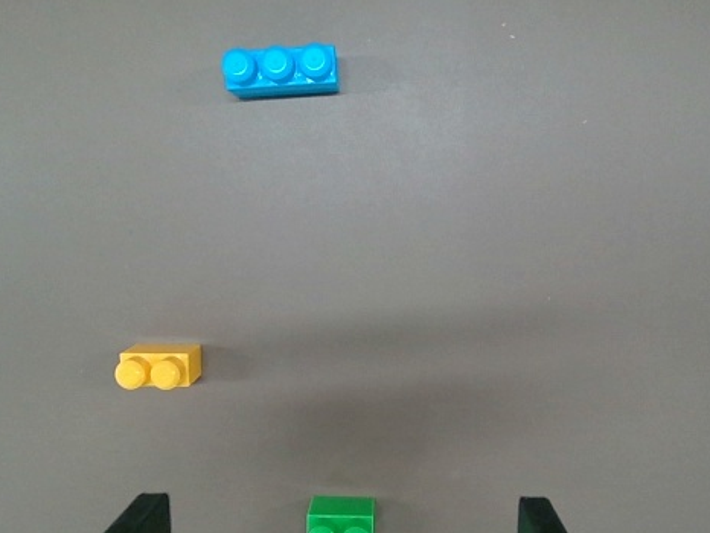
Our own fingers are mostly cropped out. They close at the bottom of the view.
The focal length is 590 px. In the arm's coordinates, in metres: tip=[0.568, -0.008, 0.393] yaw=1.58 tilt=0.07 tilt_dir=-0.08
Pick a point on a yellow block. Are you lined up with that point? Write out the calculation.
Yellow block: pixel (147, 364)
Going straight down, the gripper lands at: (376, 285)
Gap right in the picture ~ -0.206 m
Gap up in the picture ~ -0.060 m
Picture right, in the arm's axes = (cos(yaw), sin(yaw)) = (cos(1.58), sin(1.58)) = (-0.009, 1.000)
Picture up, in the arm's axes = (-sin(yaw), cos(yaw)) = (-1.000, -0.009)
Move = gap right * picture right + gap up * picture up = -0.206 * (-0.009, 1.000) + (-0.060) * (-1.000, -0.009) = (0.062, -0.205) m
New position = tip + move = (0.568, -0.008) + (0.062, -0.205) = (0.630, -0.213) m
Length of the move = sqrt(0.062**2 + (-0.205)**2) = 0.214 m
Lined up (within 0.02 m)? 0.214 >= 0.02, so no
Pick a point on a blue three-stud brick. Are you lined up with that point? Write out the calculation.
Blue three-stud brick: pixel (276, 70)
Going straight down, the gripper lands at: (376, 285)
Gap right in the picture ~ -0.077 m
Gap up in the picture ~ 0.189 m
Picture right, in the arm's axes = (cos(yaw), sin(yaw)) = (cos(1.58), sin(1.58)) = (-0.009, 1.000)
Picture up, in the arm's axes = (-sin(yaw), cos(yaw)) = (-1.000, -0.009)
Move = gap right * picture right + gap up * picture up = -0.077 * (-0.009, 1.000) + 0.189 * (-1.000, -0.009) = (-0.188, -0.079) m
New position = tip + move = (0.568, -0.008) + (-0.188, -0.079) = (0.380, -0.087) m
Length of the move = sqrt((-0.188)**2 + (-0.079)**2) = 0.204 m
Lined up (within 0.02 m)? 0.204 >= 0.02, so no
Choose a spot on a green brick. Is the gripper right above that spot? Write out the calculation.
Green brick: pixel (337, 520)
Going straight down, the gripper lands at: (376, 285)
Gap right in the picture ~ -0.041 m
Gap up in the picture ~ -0.216 m
Picture right, in the arm's axes = (cos(yaw), sin(yaw)) = (cos(1.58), sin(1.58)) = (-0.009, 1.000)
Picture up, in the arm's axes = (-sin(yaw), cos(yaw)) = (-1.000, -0.009)
Move = gap right * picture right + gap up * picture up = -0.041 * (-0.009, 1.000) + (-0.216) * (-1.000, -0.009) = (0.216, -0.039) m
New position = tip + move = (0.568, -0.008) + (0.216, -0.039) = (0.784, -0.047) m
Length of the move = sqrt(0.216**2 + (-0.039)**2) = 0.219 m
Lined up (within 0.02 m)? 0.219 >= 0.02, so no
